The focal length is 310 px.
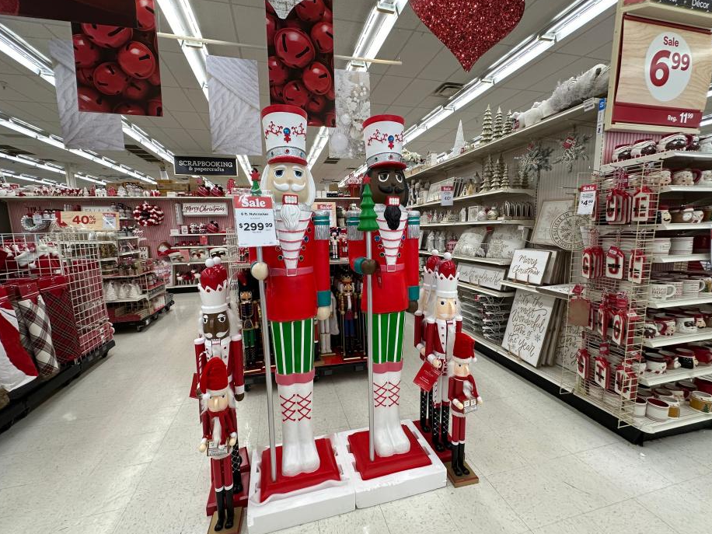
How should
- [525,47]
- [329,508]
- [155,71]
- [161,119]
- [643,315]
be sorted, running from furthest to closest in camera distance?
1. [161,119]
2. [525,47]
3. [155,71]
4. [643,315]
5. [329,508]

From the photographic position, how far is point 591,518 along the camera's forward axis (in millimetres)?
1597

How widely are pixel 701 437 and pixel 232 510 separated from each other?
10.5 feet

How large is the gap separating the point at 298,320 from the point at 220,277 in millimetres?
459

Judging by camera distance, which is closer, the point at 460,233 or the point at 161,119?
the point at 460,233

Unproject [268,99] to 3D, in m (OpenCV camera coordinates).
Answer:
(-1.81, -3.44, 6.33)

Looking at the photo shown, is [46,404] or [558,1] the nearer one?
[46,404]

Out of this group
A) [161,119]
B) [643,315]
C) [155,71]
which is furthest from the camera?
[161,119]

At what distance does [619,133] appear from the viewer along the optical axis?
2.32 meters

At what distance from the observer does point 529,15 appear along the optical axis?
3901mm

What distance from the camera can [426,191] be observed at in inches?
204

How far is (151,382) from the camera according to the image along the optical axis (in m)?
3.09

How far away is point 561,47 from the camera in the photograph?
4578 millimetres

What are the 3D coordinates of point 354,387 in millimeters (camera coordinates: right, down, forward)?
(-15, 1175, 2965)

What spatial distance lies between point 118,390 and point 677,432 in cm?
469

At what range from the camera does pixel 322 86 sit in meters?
2.82

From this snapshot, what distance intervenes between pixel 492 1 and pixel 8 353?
13.8 feet

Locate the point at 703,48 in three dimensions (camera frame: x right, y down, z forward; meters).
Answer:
(2.44, -1.54, 2.22)

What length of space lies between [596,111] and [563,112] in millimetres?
246

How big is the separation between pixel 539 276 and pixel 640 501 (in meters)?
1.77

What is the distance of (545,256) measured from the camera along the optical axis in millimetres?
2990

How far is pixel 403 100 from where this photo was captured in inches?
257

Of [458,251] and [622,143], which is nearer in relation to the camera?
[622,143]
